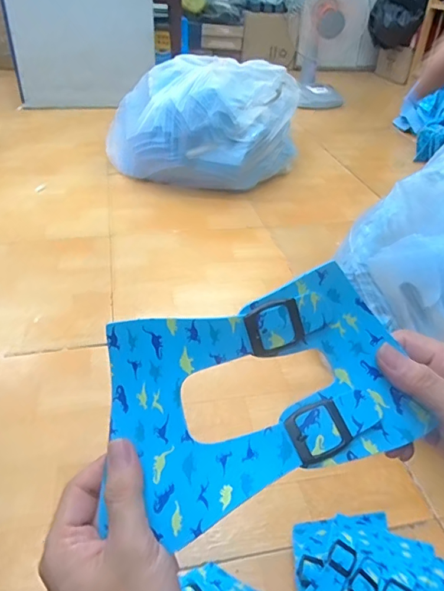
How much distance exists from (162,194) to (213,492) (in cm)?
115.7

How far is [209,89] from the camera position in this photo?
4.050 feet

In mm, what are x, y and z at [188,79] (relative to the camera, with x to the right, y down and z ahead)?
(-94, -608, 1291)

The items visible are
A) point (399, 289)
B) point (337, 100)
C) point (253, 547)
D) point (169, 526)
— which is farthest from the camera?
point (337, 100)

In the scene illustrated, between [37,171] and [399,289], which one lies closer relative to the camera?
[399,289]

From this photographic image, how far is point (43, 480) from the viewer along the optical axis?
613 mm

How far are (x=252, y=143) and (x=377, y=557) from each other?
3.390 ft

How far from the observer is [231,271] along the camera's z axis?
40.76 inches

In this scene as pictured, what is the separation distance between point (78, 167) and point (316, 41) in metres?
1.45

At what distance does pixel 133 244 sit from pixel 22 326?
351 millimetres

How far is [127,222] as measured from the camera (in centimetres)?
118.9

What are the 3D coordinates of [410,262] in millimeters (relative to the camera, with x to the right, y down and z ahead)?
(249, -43, 607)

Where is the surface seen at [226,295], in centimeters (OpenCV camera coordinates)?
(0.9, -0.1, 97.4)

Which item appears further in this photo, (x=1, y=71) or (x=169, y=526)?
(x=1, y=71)

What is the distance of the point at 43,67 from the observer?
2.06 m

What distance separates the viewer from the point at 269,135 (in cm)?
130.7

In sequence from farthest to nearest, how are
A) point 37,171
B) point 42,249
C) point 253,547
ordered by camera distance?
point 37,171
point 42,249
point 253,547

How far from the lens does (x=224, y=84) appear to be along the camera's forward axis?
1258 millimetres

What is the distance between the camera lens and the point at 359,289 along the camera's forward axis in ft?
2.35

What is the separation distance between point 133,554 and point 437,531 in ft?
1.66

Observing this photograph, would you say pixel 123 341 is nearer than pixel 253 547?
Yes

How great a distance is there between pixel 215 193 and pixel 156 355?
3.689 feet

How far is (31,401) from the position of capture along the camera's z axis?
28.39 inches
